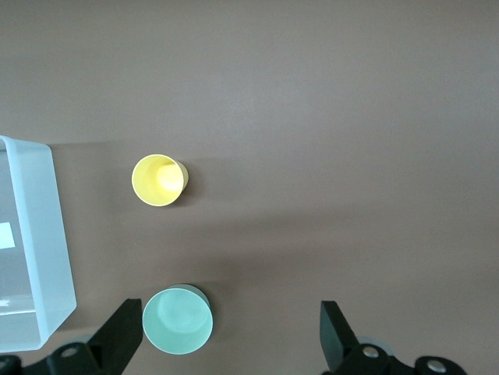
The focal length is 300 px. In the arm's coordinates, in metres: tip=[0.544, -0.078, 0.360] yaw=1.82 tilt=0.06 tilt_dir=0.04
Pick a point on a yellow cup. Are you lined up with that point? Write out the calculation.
Yellow cup: at (160, 177)
Where the gripper would land: (248, 196)
Gap right in the picture ~ -0.147 m
Gap up in the picture ~ 0.037 m
Picture right, in the arm's axes = (cos(yaw), sin(yaw)) = (cos(1.82), sin(1.82)) = (-0.247, 0.969)
Picture up, in the arm's axes = (-sin(yaw), cos(yaw)) = (-0.969, -0.247)
Move = gap right * picture right + gap up * picture up = -0.147 * (-0.247, 0.969) + 0.037 * (-0.969, -0.247) = (0.000, -0.152) m
Target = tip + move = (0.544, -0.078) + (0.000, -0.152) = (0.544, -0.230) m
Distance to move = sqrt(0.000**2 + (-0.152)**2) = 0.152 m
Lined up (within 0.02 m)? 0.152 >= 0.02, so no
